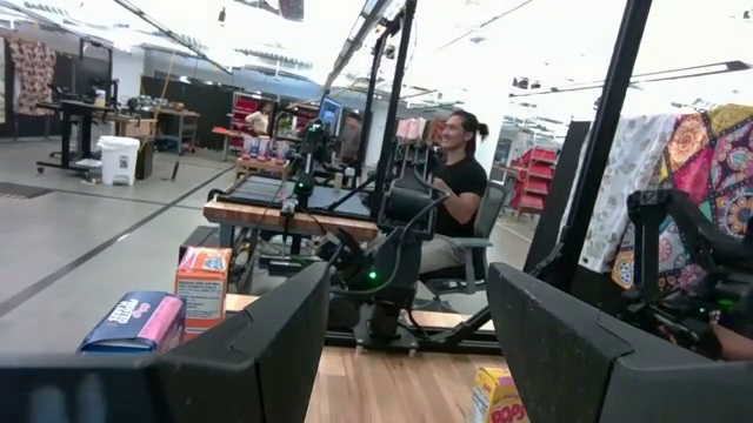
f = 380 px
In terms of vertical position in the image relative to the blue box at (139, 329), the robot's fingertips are further up.
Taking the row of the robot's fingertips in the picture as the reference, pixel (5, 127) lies above it.
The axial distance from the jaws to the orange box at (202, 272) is 19.3 centimetres.
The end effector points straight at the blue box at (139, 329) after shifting 15.3 centimetres to the left and 8.6 centimetres down.
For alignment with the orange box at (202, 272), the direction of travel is left.
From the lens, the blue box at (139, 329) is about 22.4 centimetres away.
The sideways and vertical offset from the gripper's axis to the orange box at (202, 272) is 16.2 centimetres to the left and 10.2 centimetres down.
